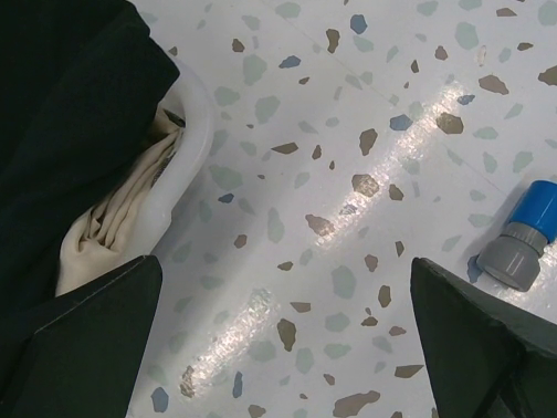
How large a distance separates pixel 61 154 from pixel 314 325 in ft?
0.598

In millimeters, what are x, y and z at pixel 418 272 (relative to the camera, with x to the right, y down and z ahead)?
(46, 21, 138)

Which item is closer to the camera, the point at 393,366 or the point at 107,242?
the point at 107,242

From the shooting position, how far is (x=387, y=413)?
0.265 metres

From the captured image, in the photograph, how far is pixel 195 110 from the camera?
0.204 metres

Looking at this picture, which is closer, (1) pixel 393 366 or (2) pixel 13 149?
(2) pixel 13 149

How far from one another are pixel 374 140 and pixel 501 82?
96 millimetres

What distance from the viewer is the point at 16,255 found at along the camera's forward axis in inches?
6.85

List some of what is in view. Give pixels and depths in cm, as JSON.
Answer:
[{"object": "blue-grey sharpener", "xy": [527, 234], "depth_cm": 24.0}]

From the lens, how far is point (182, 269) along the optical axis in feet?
0.995

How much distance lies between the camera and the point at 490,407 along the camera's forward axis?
8.5 centimetres

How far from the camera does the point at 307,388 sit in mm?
276

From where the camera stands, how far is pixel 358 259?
0.282 metres

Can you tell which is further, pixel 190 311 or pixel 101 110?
pixel 190 311

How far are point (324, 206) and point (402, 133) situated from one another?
0.241ft

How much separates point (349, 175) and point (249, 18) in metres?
0.144

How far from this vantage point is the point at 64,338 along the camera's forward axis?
92mm

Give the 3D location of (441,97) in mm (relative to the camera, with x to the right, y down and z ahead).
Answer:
(112, -77, 287)
